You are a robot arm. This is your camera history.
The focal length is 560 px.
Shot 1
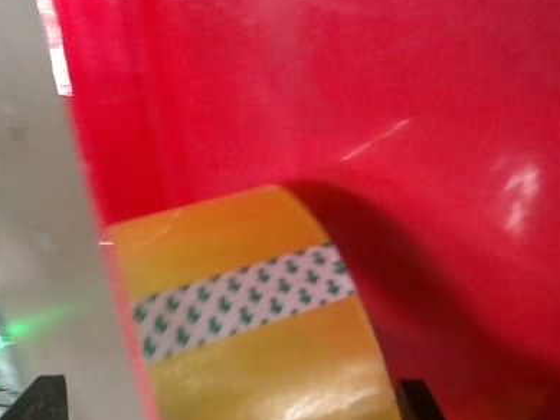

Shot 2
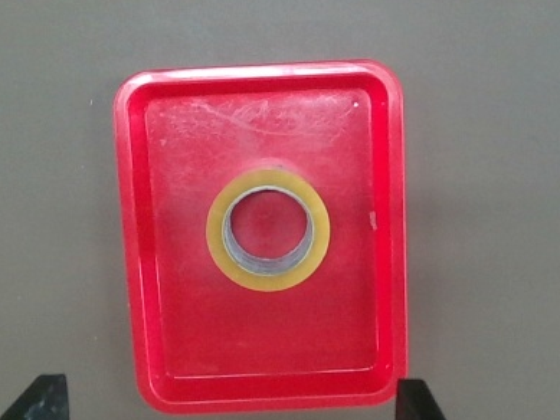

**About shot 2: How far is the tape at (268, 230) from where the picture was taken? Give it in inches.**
21.8

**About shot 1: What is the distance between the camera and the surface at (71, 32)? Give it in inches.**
8.7

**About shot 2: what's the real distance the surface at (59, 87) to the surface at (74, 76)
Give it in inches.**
0.7

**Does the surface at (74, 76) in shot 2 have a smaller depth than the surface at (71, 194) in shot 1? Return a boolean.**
false

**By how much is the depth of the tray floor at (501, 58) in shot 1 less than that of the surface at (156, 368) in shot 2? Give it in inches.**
17.8

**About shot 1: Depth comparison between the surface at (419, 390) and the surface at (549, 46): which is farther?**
surface at (419, 390)

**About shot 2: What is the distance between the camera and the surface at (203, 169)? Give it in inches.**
21.4

